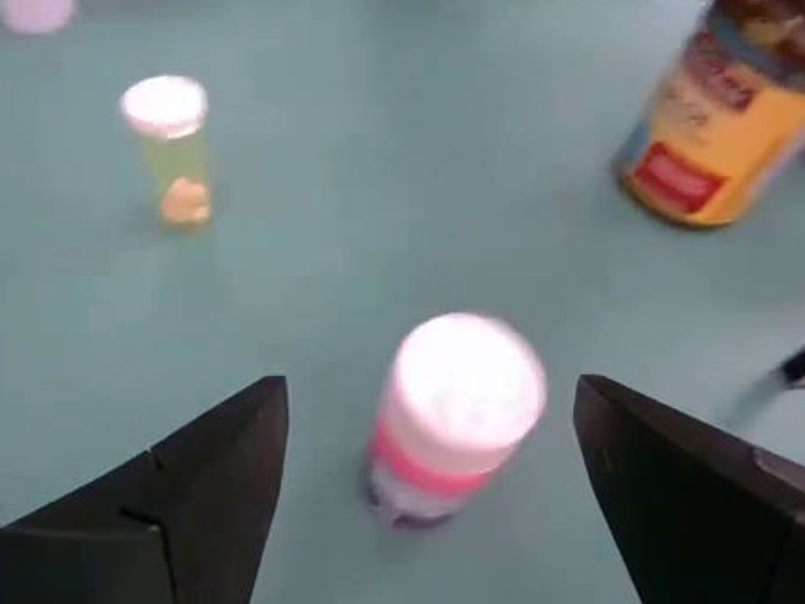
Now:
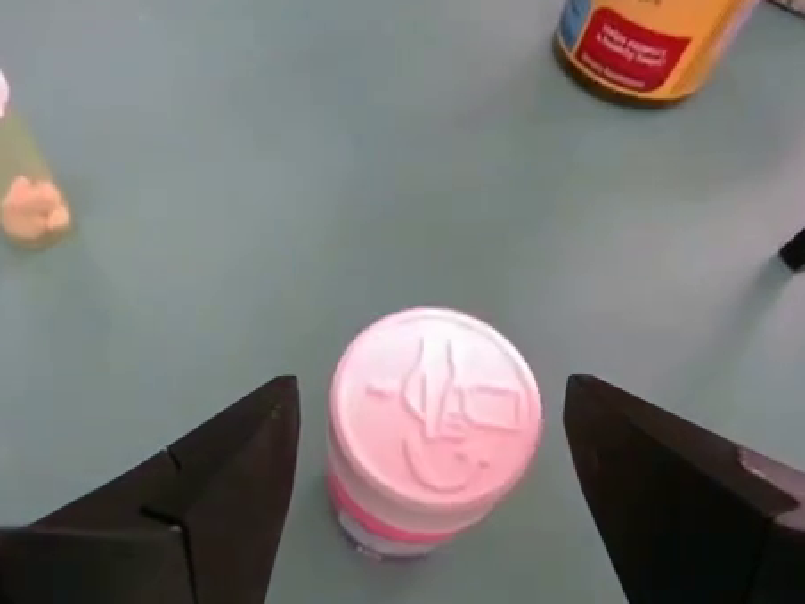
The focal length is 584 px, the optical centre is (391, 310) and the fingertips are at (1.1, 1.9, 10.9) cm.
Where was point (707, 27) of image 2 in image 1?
[743, 172]
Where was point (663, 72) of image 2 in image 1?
[700, 201]
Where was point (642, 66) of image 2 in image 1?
[683, 193]
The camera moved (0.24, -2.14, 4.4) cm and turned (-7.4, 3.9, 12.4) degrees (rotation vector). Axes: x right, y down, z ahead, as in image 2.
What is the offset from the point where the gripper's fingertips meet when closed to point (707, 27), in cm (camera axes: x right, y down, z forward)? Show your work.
Same point in image 1: (743, 172)
Lens distortion: small
Corrected for the turn = (743, 172) rotated by (7.4, -3.9, -12.4) degrees = (660, 26)
Shift in x = 660 - 707 = -47 px
Pixels from centre = 660 - 391 = 269 px
Depth = (focal length * move right - pixels from centre * move ahead) / shift = (584 * 0.24 - 269 * 4.4) / (-47) = (140.16 - 1183.6) / (-47) = -1043.44 / (-47) = 22.2 cm
Right of the camera: about 12.3 cm
Down from the camera: about -10.9 cm
From the fingertips = (right, down, depth) - fingertips = (12.3, -10.9, 22.2) - (1.1, 1.9, 10.9) = (11.2, -12.8, 11.3) cm
If I closed now, would that point be between the fingertips? no
